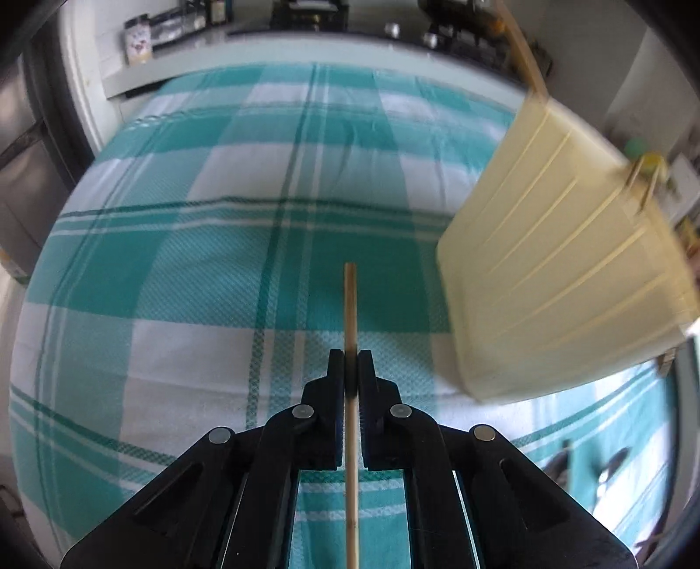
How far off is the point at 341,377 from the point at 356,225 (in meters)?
0.11

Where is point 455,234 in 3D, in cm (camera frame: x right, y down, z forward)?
(6.5, -3.4, 15.2)

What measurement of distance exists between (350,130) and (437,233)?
0.474 ft

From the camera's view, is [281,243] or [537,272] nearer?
[537,272]

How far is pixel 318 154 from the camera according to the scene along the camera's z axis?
0.21m

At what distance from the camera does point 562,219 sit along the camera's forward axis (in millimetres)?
73

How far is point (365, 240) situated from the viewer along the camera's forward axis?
17.5 centimetres

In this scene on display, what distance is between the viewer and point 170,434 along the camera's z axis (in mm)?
101

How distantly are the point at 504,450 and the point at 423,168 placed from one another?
0.23m

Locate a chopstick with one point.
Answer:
(350,307)

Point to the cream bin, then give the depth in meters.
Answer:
(565, 245), 0.073 meters

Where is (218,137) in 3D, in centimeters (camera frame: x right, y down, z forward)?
(-12.6, -14.9, 21.2)

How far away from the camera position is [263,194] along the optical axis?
0.18 metres

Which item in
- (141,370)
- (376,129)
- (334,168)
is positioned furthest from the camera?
(376,129)

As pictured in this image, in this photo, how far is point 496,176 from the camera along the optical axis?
10.9cm

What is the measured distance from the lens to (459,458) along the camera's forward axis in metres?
0.07

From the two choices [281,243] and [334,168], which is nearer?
[281,243]

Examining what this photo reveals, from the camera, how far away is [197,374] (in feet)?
0.39

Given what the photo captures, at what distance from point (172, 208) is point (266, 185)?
7.5 cm
